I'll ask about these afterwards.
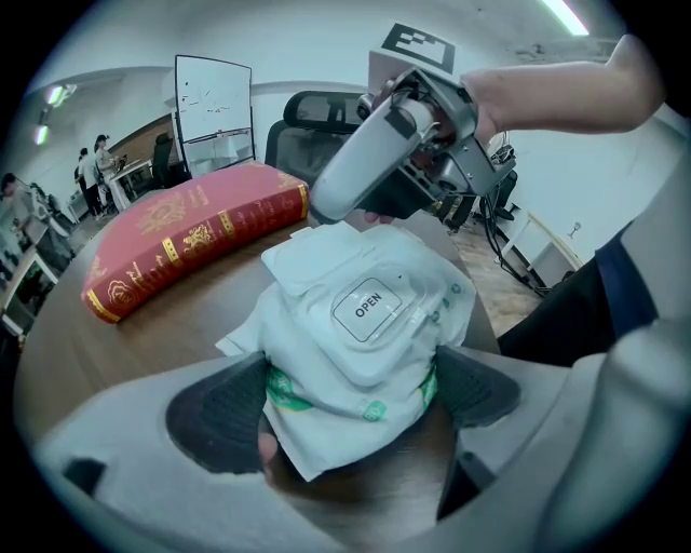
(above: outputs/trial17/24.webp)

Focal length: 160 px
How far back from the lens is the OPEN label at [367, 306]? about 98 millimeters
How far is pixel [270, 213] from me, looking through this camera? about 169 millimeters
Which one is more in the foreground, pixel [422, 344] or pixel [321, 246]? pixel [422, 344]
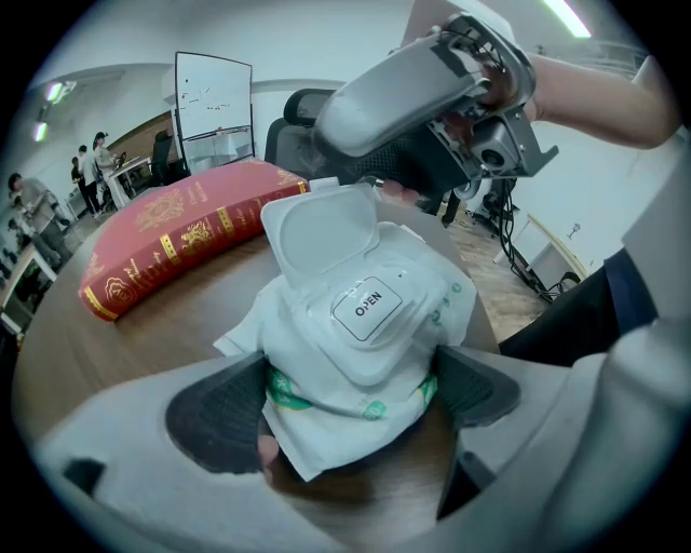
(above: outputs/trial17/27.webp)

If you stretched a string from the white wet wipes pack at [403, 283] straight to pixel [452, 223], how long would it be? about 2749 millimeters
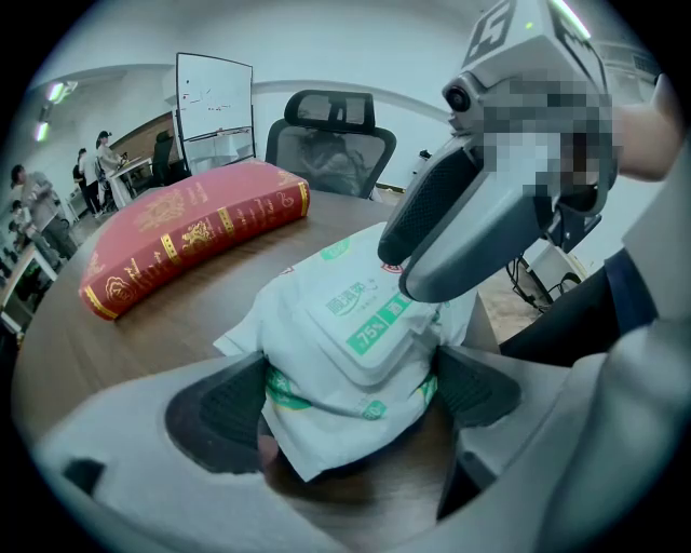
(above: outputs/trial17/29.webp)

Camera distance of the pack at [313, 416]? about 63 millimeters
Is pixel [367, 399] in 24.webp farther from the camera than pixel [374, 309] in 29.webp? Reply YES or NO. NO
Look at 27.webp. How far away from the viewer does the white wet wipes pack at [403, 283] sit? about 110 millimeters
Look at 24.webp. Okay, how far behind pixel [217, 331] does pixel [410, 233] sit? about 63 millimeters
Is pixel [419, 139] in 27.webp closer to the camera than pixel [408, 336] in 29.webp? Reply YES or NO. NO
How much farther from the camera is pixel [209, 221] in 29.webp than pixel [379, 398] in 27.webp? 55 millimeters
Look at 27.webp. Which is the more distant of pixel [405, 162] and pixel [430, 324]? pixel [405, 162]
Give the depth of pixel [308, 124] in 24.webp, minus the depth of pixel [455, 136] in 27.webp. 392 millimeters
